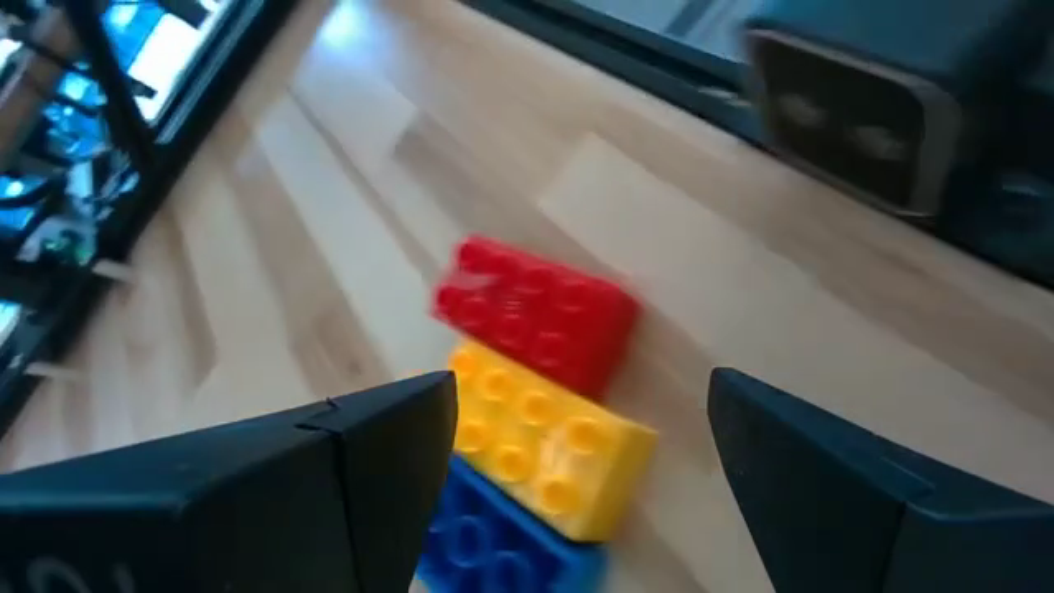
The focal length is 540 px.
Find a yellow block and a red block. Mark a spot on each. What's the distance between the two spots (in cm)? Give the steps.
Yellow block: at (554, 447), depth ≈ 13.4 cm
Red block: at (544, 312), depth ≈ 14.8 cm
Offset in the image plane ≈ 3.4 cm
Depth offset = 14.8 − 13.4 = 1.4 cm
Straight-line distance = √(offset in the image plane² + depth offset²) = √(3.4² + 1.4²) = 3.7 cm
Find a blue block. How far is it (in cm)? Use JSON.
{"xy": [496, 552], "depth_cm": 13.3}
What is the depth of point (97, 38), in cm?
35.7
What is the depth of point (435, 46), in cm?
25.3
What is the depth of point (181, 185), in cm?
39.6
